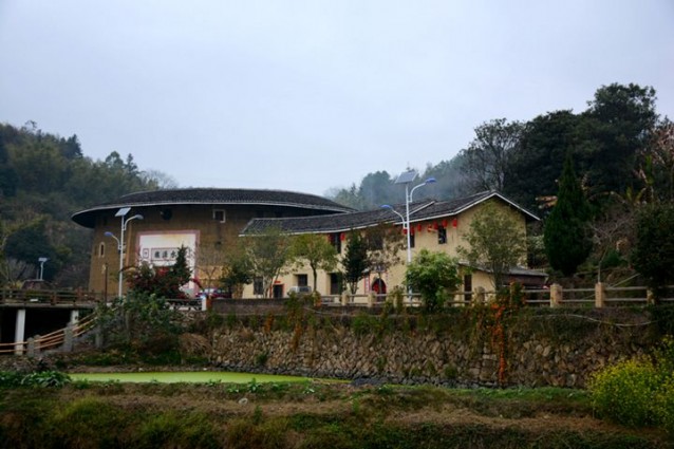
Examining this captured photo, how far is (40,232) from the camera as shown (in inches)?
2431

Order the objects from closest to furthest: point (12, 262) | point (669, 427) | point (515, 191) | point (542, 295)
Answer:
point (669, 427) < point (542, 295) < point (515, 191) < point (12, 262)

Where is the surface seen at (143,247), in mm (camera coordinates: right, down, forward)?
(-13435, 1611, 48094)

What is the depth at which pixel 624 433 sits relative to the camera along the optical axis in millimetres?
11500

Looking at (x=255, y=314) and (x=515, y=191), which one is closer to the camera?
(x=255, y=314)

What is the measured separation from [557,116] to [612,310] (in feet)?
94.3

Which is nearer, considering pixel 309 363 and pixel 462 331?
pixel 462 331

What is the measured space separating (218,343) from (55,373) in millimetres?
15183

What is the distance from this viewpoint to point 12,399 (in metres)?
14.5

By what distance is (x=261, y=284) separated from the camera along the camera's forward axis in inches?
1592

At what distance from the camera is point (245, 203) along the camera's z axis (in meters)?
46.8

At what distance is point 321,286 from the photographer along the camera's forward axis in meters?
39.8

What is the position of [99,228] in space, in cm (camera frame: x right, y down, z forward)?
(-1759, 31, 5147)

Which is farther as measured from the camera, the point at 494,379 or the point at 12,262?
the point at 12,262

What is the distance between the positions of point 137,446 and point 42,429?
2124mm

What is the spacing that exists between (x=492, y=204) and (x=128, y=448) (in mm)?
20012

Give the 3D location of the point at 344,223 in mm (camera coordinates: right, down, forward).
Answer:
(451, -60, 39500)

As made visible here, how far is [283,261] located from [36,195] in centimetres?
4580

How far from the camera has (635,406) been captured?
11789 millimetres

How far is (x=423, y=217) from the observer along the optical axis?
34.9 m

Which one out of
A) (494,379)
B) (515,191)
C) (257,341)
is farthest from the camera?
(515,191)

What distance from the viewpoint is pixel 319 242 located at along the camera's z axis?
3356cm

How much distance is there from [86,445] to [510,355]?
11.6 meters
